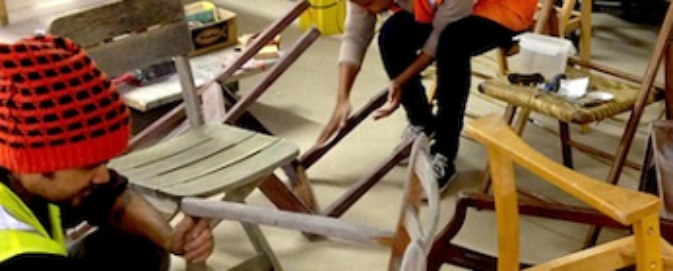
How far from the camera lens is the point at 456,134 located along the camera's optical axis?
314 centimetres

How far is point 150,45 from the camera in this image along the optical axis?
251 centimetres

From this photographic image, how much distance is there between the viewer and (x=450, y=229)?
218 cm

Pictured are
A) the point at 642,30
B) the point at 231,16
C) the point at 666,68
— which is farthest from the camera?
the point at 642,30

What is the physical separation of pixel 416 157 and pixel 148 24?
1208 mm

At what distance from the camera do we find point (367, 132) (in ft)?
11.9

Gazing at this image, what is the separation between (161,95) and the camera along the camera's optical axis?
3560 millimetres

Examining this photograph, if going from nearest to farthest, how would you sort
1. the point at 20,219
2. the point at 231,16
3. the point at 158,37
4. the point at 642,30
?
the point at 20,219
the point at 158,37
the point at 231,16
the point at 642,30

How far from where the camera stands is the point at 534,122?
12.3ft

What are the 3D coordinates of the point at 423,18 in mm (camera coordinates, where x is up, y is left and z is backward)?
(376, -280, -3040)

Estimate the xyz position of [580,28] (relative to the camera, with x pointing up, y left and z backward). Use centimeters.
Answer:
(45, -102, -391)

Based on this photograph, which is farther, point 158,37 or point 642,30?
point 642,30

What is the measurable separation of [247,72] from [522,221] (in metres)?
1.22

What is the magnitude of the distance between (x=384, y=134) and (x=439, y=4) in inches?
31.1

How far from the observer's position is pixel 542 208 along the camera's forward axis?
204 centimetres

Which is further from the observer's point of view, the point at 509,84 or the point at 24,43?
the point at 509,84

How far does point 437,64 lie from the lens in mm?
2994

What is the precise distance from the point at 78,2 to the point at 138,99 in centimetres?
95

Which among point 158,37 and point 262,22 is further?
point 262,22

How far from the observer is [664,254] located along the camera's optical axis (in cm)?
182

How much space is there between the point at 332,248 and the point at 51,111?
5.18 ft

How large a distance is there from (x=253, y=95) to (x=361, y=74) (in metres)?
1.35

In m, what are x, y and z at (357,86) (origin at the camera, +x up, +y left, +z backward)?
(0.21, -0.09, -4.05)
